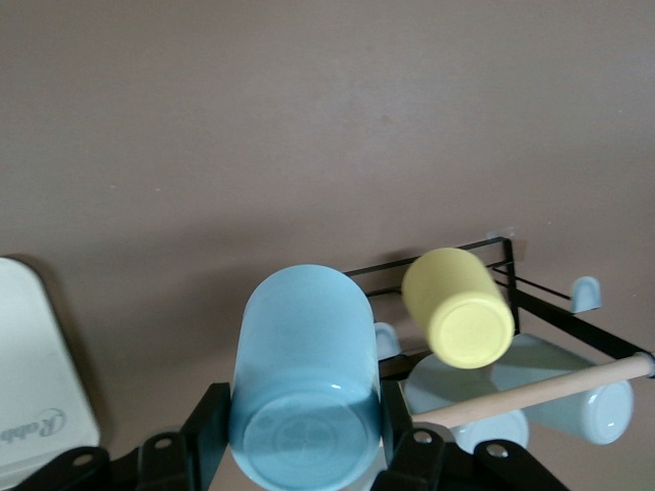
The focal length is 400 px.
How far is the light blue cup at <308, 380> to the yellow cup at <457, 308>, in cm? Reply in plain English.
The straight-line distance between the light blue cup at <308, 380> and the yellow cup at <457, 308> is 15.8 centimeters.
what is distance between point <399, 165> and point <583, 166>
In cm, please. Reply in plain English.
The straight-line distance between point <399, 165> and point <583, 166> is 21.3 centimeters.
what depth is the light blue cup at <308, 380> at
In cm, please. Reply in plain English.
The distance between the camera and the light blue cup at <308, 380> comes out to 13.2 centimeters.
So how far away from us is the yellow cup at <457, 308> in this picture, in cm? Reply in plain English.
From where the picture was taken, the yellow cup at <457, 308> is about 26.1 centimeters away.
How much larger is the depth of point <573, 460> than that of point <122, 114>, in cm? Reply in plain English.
Relative to the camera, point <573, 460> is deeper than point <122, 114> by 15.7 centimeters.
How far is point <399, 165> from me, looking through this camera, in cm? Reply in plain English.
Measured from the camera, point <399, 165> is 40.2 centimeters away.
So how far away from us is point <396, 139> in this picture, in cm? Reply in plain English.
Point <396, 139> sits 39.7 centimeters from the camera.
